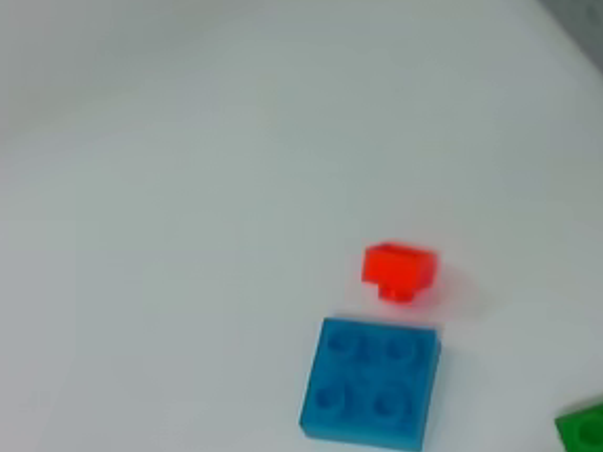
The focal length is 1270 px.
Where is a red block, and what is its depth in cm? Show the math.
Location: (400, 270)
Edge pixels: (364, 266), (430, 279)
Span in pixels = √((430 − 364)² + (279 − 266)²) = 67 px
Real span ≈ 1.8 cm
Distance = focal length × real span / span in pixels = 1270 × 1.8 / 67 = 34.1 cm
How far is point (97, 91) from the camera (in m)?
0.414
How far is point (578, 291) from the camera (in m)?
0.333
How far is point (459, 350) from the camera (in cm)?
33.4
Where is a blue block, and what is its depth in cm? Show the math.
Location: (372, 375)
Edge pixels: (361, 444), (378, 324)
Span in pixels = √((378 − 361)² + (444 − 324)²) = 121 px
Real span ≈ 3.2 cm
Distance = focal length × real span / span in pixels = 1270 × 3.2 / 121 = 33.6 cm
